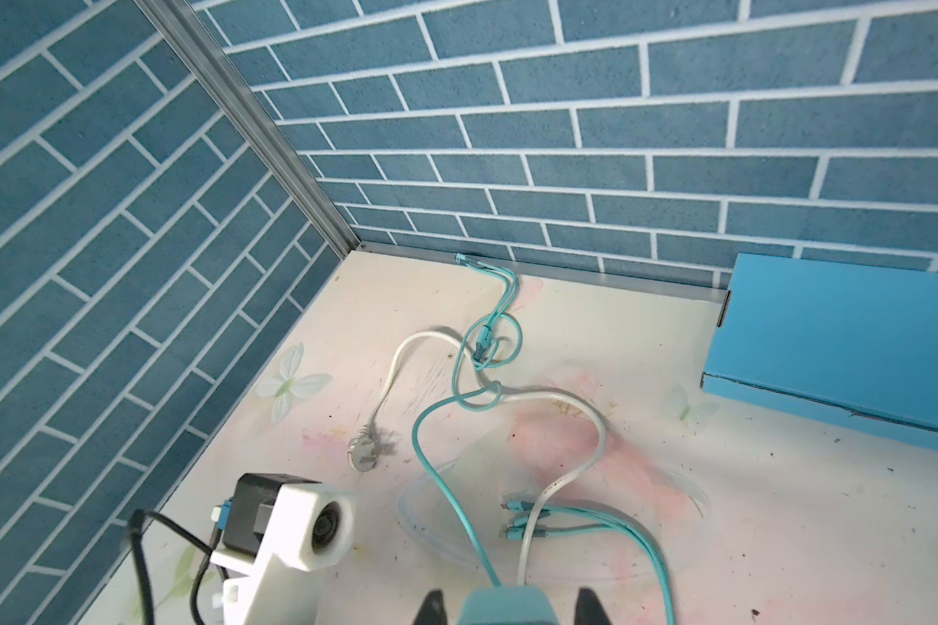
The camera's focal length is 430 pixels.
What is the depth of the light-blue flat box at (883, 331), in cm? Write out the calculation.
True span ≈ 13.3 cm
Edges: (873, 435), (890, 268)
Span in the image = √((890 − 873)² + (435 − 268)²) = 168 px
Distance from the camera = focal length × true span / span in the image = 430 × 13.3 / 168 = 34.0 cm
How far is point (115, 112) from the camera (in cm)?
45.5
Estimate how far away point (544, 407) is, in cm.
42.0
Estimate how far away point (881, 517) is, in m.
0.293
